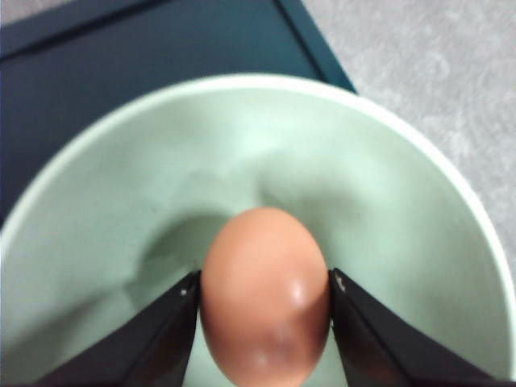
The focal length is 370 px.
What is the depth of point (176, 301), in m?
0.102
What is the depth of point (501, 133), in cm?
18.4
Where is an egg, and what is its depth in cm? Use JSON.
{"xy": [266, 286], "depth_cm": 10.1}
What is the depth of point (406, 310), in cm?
12.3
